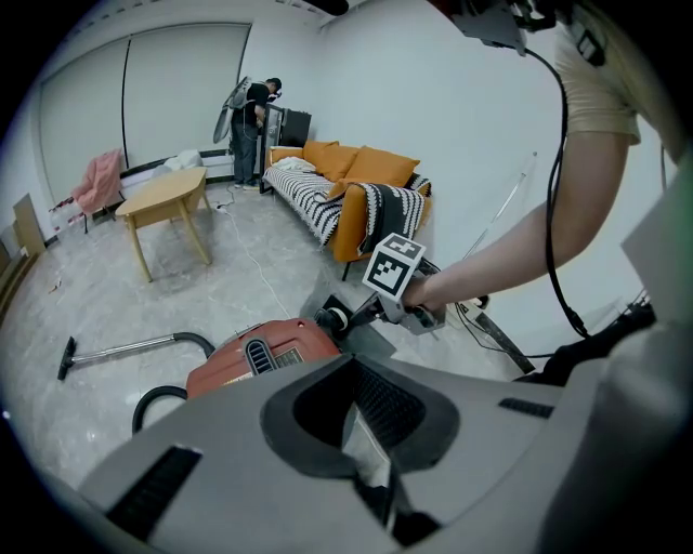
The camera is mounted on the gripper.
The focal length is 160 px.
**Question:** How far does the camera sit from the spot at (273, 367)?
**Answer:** 182 millimetres.

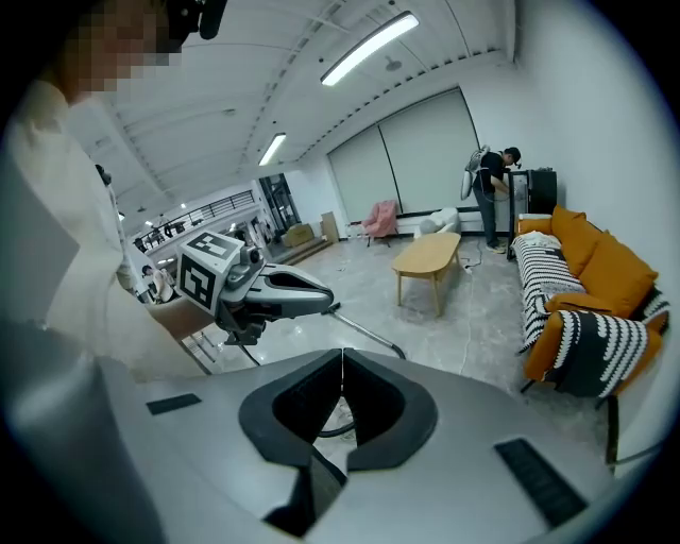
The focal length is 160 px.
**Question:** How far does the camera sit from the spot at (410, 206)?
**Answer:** 3222 millimetres.

